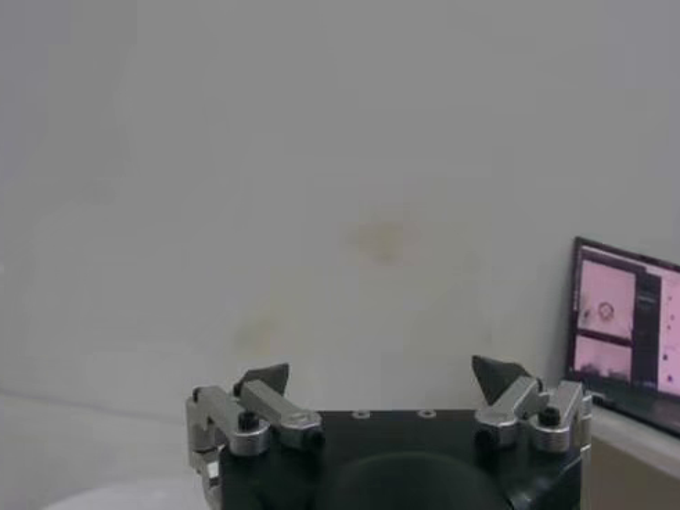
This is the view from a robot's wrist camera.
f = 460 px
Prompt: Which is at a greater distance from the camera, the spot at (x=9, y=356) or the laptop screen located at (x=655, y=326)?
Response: The laptop screen located at (x=655, y=326)

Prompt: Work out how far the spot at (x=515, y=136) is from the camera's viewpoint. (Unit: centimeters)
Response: 76.5 centimetres

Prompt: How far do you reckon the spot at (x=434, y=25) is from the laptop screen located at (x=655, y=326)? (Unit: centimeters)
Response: 63.5 centimetres

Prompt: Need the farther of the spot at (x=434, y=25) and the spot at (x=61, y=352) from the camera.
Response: The spot at (x=434, y=25)

